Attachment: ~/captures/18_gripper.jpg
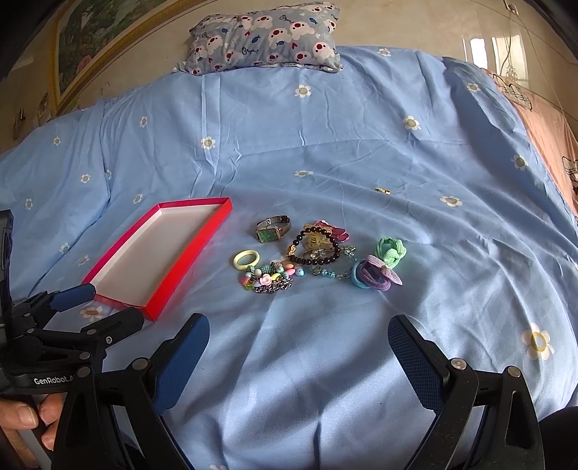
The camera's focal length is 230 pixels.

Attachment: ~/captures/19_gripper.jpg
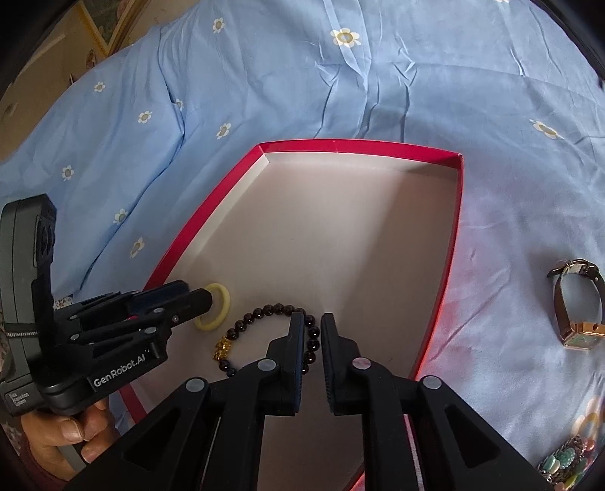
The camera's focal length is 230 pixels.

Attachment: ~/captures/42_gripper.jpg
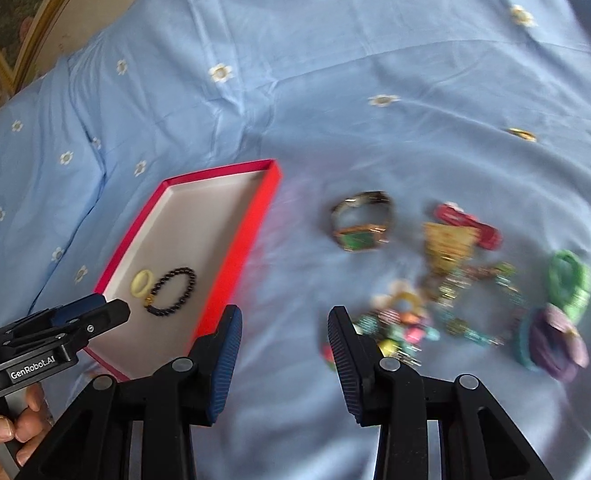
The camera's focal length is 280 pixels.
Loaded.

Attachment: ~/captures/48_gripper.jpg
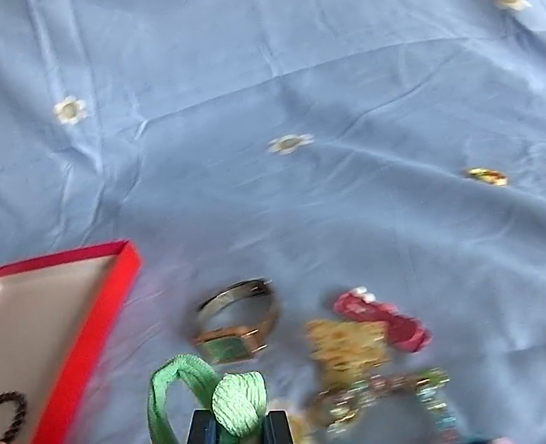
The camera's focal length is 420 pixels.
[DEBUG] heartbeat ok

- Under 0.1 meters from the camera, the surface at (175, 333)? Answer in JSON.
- {"value": false}
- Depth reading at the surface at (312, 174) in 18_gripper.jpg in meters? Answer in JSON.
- {"value_m": 0.520}
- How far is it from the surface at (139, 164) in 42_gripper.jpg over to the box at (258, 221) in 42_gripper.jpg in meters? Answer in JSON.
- {"value_m": 0.527}
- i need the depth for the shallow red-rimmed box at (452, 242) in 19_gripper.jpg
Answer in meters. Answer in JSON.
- {"value_m": 0.109}
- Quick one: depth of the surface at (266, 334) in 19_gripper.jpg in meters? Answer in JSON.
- {"value_m": 0.143}
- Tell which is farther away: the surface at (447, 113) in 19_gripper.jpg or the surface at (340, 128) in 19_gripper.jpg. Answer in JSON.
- {"value": "surface at (340, 128) in 19_gripper.jpg"}
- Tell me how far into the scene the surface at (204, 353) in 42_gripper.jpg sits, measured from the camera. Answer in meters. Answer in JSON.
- {"value_m": 0.084}
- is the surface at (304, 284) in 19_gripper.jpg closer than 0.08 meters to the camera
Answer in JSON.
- {"value": false}
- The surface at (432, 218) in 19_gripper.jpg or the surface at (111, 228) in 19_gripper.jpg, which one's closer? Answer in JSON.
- {"value": "surface at (432, 218) in 19_gripper.jpg"}
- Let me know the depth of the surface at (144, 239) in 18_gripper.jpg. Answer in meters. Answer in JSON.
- {"value_m": 0.421}
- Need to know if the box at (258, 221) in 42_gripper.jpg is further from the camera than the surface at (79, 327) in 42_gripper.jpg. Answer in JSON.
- {"value": true}
